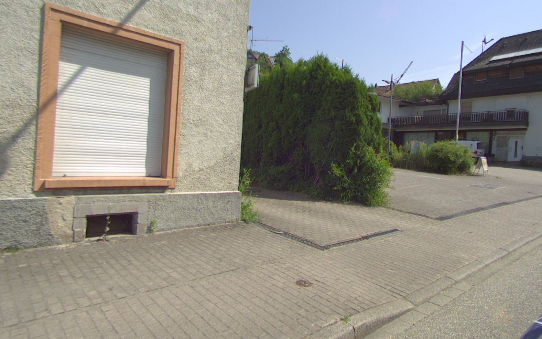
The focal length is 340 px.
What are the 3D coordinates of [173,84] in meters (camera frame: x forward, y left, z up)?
(5.30, 1.54, 1.28)

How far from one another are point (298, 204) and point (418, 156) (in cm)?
1444

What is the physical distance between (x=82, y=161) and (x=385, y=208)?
6.29 m

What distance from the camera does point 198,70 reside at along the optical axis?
18.3ft

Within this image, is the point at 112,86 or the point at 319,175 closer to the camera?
the point at 112,86

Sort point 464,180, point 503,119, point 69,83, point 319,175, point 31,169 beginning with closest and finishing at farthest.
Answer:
point 31,169 < point 69,83 < point 319,175 < point 464,180 < point 503,119

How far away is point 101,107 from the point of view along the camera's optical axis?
4.83 m

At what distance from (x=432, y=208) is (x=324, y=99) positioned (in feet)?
12.6

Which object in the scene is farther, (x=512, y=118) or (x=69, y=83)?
(x=512, y=118)

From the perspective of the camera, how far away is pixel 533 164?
27.7m

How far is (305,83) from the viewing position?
9.70 m

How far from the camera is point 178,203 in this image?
5.44 m

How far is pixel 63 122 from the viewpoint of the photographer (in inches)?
179

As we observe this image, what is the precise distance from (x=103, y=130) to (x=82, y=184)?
830mm

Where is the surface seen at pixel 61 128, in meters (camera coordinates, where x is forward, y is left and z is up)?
(4.52, 2.79, 0.53)

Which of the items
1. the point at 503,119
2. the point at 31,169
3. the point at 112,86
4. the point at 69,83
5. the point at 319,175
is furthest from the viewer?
the point at 503,119

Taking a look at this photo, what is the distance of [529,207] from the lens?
30.4ft

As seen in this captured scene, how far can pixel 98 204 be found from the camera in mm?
4671

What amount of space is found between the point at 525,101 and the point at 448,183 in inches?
876

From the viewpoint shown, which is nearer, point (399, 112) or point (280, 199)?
point (280, 199)

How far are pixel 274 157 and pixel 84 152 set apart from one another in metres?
6.79

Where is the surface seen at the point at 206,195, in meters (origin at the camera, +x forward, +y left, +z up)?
(5.80, 1.09, -0.42)

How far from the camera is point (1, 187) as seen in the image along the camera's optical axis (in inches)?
157
